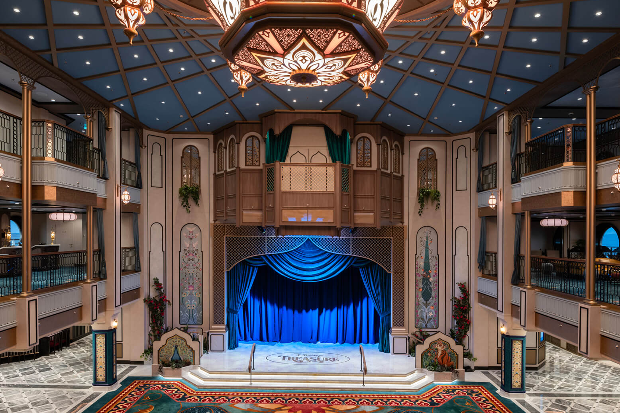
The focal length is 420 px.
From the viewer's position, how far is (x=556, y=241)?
16.5 m

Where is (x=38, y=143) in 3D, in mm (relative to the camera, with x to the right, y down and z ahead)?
(-5440, -1261, 8338)

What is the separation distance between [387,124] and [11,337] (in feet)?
33.0

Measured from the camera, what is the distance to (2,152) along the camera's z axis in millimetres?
6943

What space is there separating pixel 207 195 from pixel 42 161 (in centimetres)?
538

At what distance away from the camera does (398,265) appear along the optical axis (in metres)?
12.7

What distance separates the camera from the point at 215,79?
10.1 m

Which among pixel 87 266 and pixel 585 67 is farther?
pixel 87 266

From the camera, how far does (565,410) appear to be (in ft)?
30.8

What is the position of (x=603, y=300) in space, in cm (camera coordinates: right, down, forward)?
(510, 164, 739)

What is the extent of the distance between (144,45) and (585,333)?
970cm

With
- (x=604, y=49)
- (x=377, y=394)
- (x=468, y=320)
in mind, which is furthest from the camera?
(x=468, y=320)

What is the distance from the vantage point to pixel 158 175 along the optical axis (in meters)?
12.5

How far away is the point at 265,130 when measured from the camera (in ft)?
39.1

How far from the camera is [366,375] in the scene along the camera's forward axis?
1074cm

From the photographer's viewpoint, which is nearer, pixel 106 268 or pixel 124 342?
pixel 106 268

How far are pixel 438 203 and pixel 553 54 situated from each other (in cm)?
565

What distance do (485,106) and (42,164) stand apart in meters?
9.94

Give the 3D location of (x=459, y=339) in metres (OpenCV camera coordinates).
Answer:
(4.22, 3.76, 11.96)

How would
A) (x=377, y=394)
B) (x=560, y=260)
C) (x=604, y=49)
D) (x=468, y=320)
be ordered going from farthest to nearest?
(x=468, y=320) > (x=377, y=394) > (x=560, y=260) > (x=604, y=49)

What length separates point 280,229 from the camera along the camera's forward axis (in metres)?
12.2

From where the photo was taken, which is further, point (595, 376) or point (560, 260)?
point (595, 376)

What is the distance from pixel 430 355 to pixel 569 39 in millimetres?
7853
